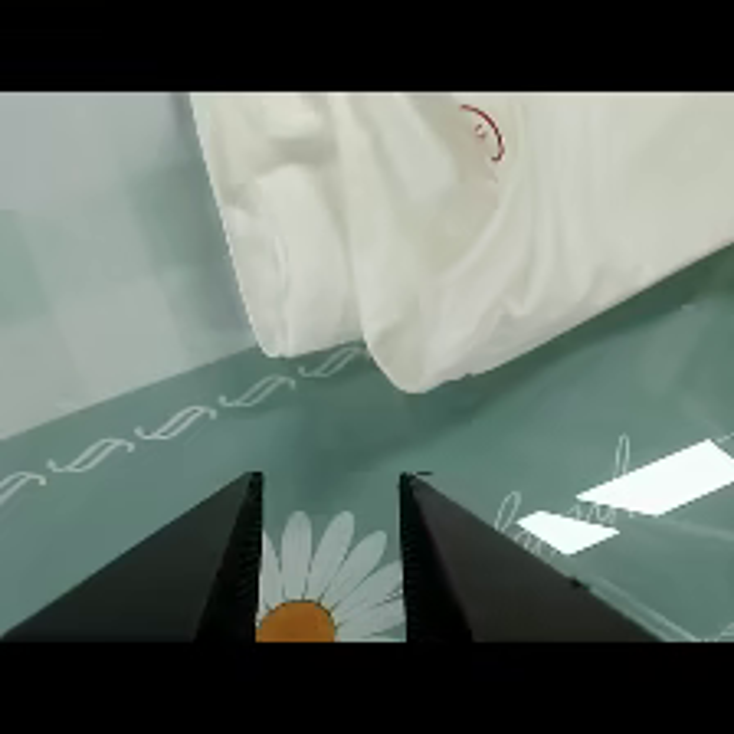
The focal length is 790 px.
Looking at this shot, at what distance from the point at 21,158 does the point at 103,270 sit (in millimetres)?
47

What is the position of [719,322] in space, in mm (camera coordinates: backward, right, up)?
(-394, 189, 29)

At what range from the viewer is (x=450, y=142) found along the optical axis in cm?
32.8

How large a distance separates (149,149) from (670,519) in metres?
0.308

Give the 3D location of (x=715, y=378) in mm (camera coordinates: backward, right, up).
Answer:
(-399, 190, 1)

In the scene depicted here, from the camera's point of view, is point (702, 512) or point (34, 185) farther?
point (702, 512)

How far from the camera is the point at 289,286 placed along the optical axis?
1.044 ft

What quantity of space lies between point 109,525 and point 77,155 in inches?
5.54

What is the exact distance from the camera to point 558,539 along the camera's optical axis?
15.05 inches

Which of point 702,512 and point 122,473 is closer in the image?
point 122,473

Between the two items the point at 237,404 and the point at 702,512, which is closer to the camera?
the point at 237,404

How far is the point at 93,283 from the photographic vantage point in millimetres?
293

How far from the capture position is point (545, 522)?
0.378 meters

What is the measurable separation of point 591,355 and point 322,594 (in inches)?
6.57

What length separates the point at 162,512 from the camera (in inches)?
12.41

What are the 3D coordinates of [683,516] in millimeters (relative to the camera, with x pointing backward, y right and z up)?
(-406, 176, -70)

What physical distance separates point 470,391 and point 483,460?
0.033m

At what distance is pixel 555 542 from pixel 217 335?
0.635 feet

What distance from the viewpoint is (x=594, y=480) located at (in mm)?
384

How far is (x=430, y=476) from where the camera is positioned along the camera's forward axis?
35.3cm

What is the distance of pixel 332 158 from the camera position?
31.5cm
